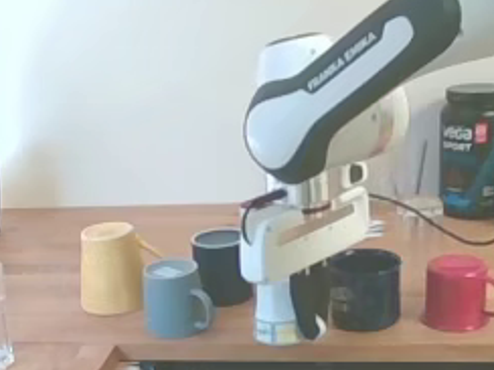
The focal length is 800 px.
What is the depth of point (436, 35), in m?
0.630
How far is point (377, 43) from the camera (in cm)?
66.1
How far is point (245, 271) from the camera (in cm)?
89.4
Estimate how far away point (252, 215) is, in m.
0.874
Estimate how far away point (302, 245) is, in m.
0.922
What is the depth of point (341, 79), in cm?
69.3
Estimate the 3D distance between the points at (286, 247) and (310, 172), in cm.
15.6
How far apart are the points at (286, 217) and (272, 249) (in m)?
0.040
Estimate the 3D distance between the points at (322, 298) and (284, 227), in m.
0.127
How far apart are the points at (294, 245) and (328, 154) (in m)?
0.172
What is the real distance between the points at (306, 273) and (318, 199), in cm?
9.8
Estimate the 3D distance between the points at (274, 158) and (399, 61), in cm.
15.7
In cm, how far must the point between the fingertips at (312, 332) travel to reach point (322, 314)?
2.8
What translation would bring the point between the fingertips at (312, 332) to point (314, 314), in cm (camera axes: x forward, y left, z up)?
-2.3, -0.1, 2.3
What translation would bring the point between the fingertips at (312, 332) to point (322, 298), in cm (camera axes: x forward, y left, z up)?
-1.7, -1.1, 4.3
